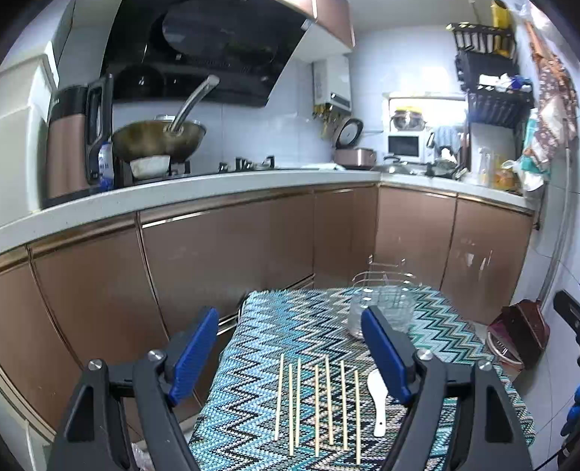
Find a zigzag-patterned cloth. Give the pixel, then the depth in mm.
column 279, row 327, 503 millimetres
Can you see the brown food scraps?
no
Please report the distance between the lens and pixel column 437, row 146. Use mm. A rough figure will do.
1142
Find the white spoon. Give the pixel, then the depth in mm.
column 378, row 400, 285 millimetres
